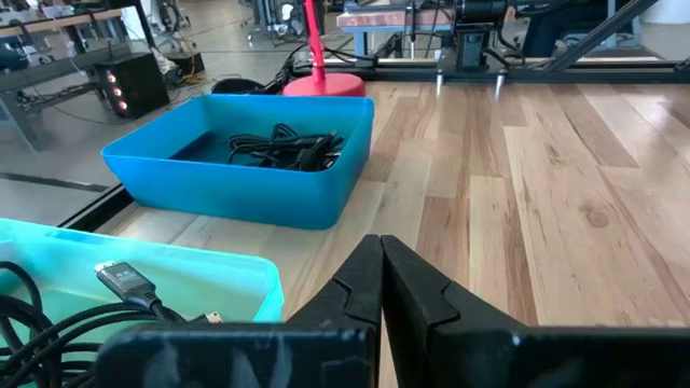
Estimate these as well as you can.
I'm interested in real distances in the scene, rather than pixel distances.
The estimated distance from the spot at <487, 229> to the spot at <38, 169> is 335 centimetres.
The estimated distance from the spot at <148, 150> to the spot at <214, 180> is 15 centimetres.
Comparing the spot at <427, 124> with the spot at <487, 229>, the object at greater depth is the spot at <427, 124>.
The distance from the camera to the spot at <38, 169> comes out to 259 centimetres.
Looking at the spot at <148, 150> and the spot at <17, 261>, the one further back is the spot at <148, 150>.
The estimated depth of the spot at <214, 180> from the camera is 32 centimetres.
The range from the camera to the spot at <421, 196> is 36 centimetres.
